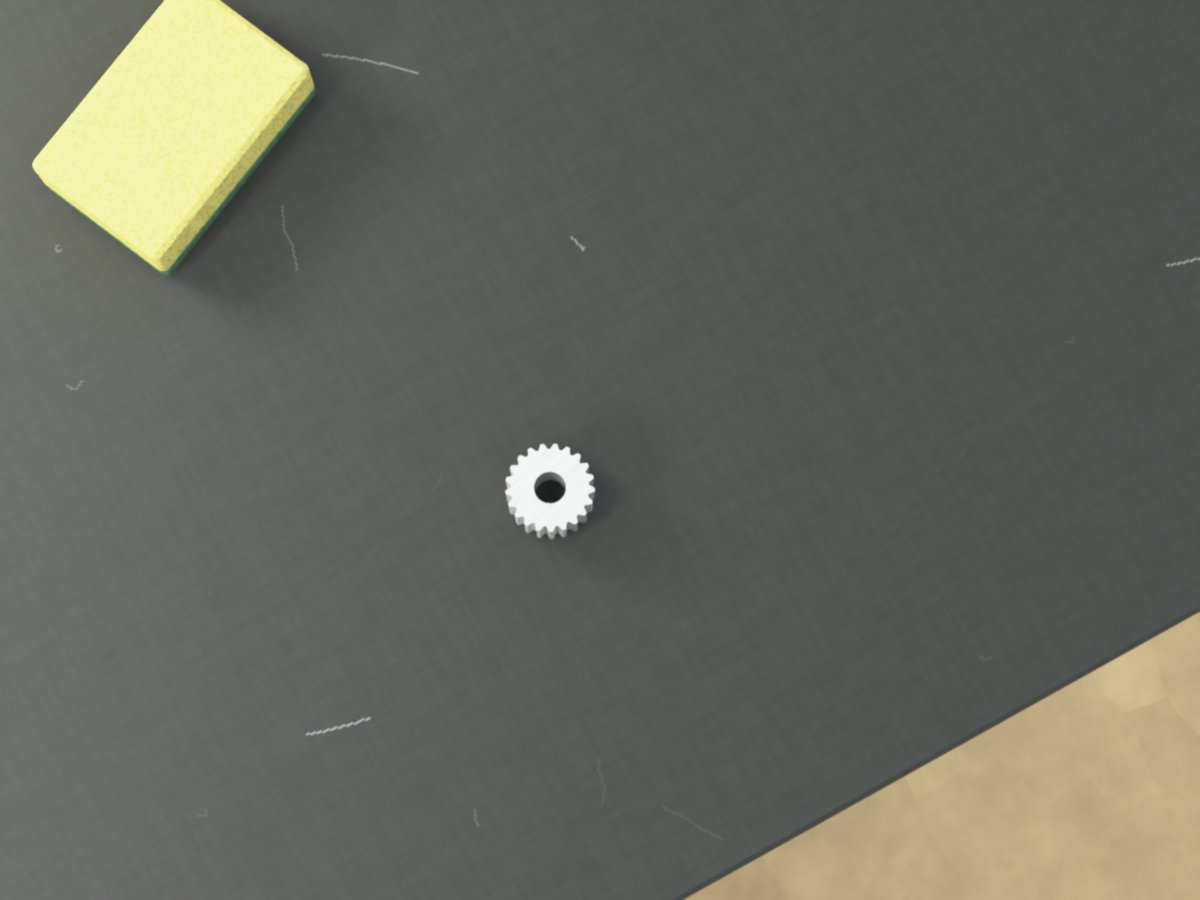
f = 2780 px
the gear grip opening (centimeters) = 3.0
